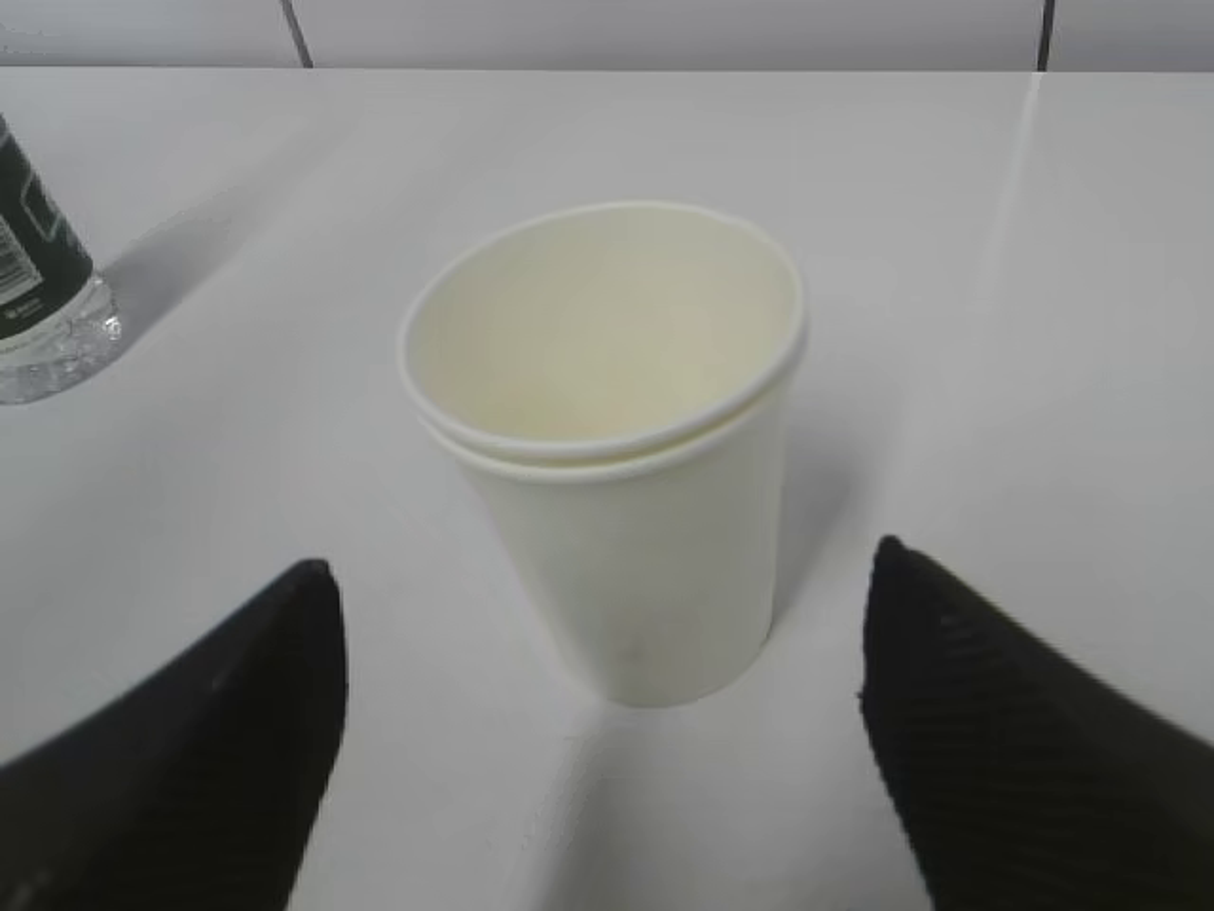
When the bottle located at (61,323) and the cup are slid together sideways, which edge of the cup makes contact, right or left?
left
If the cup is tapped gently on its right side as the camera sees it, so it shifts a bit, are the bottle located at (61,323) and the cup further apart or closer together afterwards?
closer together
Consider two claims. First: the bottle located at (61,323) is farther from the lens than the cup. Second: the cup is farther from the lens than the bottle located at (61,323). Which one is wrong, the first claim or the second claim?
the second claim
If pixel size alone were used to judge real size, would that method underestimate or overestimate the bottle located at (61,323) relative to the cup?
underestimate
